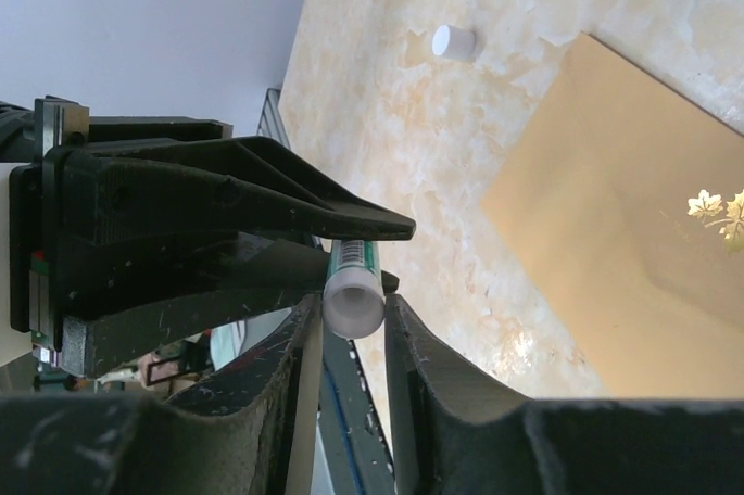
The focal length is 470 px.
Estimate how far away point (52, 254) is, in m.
0.125
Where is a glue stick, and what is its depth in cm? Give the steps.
Position in the image: (352, 294)
Opposite edges: (325, 289), (381, 289)
Span in pixels = 381 − 325 = 56 px
Real span ≈ 1.7 cm
Depth = focal length × real span ÷ span in pixels = 470 × 1.7 ÷ 56 = 14.3 cm
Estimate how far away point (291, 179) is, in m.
0.185
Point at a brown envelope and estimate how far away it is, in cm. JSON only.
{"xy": [663, 226], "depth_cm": 18.8}
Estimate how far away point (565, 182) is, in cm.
23.3
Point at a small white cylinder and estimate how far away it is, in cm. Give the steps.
Position in the image: (454, 39)
Opposite edges: (432, 38), (475, 47)
Span in pixels = √((475 − 432)² + (47 − 38)²) = 44 px
Real span ≈ 2.8 cm
Depth = focal length × real span ÷ span in pixels = 470 × 2.8 ÷ 44 = 29.9 cm
